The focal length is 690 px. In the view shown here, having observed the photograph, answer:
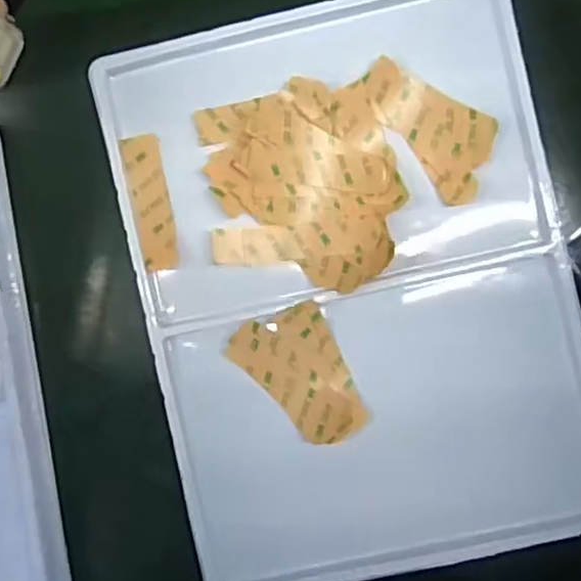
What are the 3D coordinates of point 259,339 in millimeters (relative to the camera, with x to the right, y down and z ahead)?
(-18, 28, 397)

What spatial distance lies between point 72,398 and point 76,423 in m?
0.016

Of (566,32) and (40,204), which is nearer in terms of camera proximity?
(40,204)

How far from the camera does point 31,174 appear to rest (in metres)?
0.422

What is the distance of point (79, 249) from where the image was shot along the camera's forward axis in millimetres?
436

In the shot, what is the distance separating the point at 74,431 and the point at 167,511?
7.8 centimetres

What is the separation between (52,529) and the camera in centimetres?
41.2

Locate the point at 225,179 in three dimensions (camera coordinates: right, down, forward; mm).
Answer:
(-36, -62, 387)

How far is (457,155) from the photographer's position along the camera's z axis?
38.9cm

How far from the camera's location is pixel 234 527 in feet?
1.345

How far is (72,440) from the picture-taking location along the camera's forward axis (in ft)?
1.397

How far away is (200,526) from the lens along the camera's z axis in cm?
40.5

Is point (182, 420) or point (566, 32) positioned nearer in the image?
point (182, 420)

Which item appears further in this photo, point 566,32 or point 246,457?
point 566,32

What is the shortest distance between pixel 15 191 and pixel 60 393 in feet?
0.413

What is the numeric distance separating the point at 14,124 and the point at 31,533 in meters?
0.240

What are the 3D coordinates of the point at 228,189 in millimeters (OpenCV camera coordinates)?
(-34, -56, 384)

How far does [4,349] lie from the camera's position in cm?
39.8

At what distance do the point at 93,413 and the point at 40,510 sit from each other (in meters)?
0.062

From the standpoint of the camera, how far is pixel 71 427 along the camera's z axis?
1.400 ft

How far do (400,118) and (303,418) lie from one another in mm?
180
